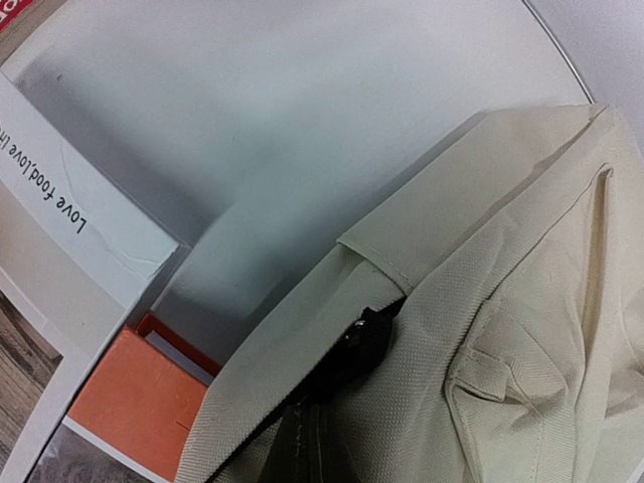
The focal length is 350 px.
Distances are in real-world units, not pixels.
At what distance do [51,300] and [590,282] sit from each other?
0.823 feet

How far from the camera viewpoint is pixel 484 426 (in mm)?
105

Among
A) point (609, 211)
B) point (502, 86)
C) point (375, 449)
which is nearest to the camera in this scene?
point (375, 449)

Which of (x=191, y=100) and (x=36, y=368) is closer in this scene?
(x=36, y=368)

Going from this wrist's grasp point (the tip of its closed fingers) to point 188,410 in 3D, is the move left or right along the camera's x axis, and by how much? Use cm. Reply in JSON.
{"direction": "left", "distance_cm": 5.1}

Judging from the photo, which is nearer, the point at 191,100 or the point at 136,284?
the point at 136,284

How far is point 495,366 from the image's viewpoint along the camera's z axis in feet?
0.349

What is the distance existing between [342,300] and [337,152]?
3.74 inches

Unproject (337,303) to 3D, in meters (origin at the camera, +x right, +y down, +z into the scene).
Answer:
(0.008, 0.021, 0.116)

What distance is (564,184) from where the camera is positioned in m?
0.132

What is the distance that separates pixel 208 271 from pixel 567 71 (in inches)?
13.95

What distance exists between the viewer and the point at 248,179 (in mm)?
170

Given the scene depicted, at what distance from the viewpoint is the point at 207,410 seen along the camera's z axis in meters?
0.109

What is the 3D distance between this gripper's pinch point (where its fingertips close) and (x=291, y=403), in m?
0.010

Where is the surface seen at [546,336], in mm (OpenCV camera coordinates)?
(95, 39, 117)

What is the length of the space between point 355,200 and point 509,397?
0.122 m

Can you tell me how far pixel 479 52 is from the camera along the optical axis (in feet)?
0.706

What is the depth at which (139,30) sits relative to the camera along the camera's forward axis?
0.521 ft

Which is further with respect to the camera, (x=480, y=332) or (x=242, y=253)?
(x=242, y=253)

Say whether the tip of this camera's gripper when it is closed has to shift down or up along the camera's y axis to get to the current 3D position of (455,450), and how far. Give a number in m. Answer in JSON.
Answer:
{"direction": "down", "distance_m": 0.027}

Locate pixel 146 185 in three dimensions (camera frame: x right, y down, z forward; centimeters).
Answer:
(-8.4, -2.8, 15.7)

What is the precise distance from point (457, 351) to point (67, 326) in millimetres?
144

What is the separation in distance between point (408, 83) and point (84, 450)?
0.259 m

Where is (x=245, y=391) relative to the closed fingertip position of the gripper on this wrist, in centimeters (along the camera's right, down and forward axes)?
(-2.5, -0.3, 1.0)

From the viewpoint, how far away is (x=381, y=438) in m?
0.087

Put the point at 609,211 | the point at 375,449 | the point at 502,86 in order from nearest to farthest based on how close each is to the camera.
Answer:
the point at 375,449, the point at 609,211, the point at 502,86

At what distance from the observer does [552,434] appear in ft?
0.333
